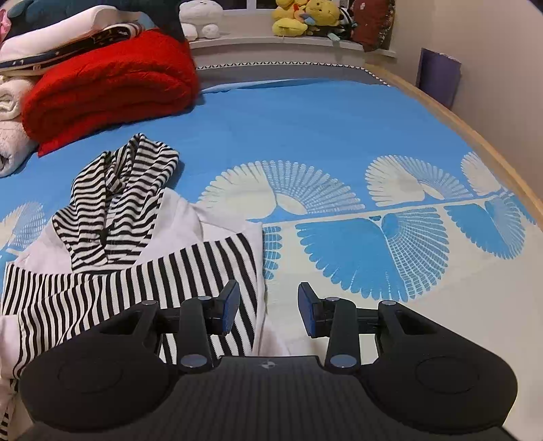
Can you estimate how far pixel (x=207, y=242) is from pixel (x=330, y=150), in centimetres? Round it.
33 cm
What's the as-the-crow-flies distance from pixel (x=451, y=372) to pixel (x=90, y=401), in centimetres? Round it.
8 cm
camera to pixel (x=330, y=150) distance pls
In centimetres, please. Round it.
50 cm
